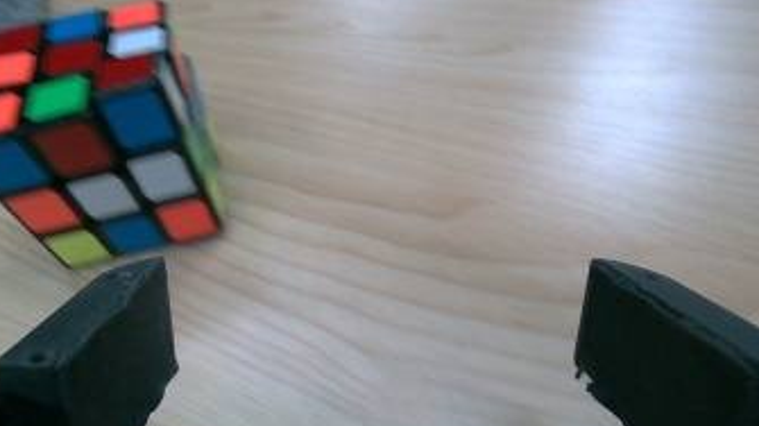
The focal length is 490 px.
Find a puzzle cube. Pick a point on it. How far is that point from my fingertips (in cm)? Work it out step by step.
Where the fingertips would meet: at (373, 279), depth ~ 11.2 cm
Puzzle cube: at (87, 134), depth ~ 12.9 cm
Forward = object depth - fingertip depth = 12.9 - 11.2 = 1.7 cm
Right of the fingertips ~ -7.4 cm
Down from the fingertips ~ -3.7 cm
Total distance = sqrt(forward**2 + right**2 + down**2) = sqrt(1.7**2 + (-7.4)**2 + (-3.7)**2) = 8.4 cm
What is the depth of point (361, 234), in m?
0.163
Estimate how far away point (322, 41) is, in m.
0.241
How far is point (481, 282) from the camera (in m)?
0.146
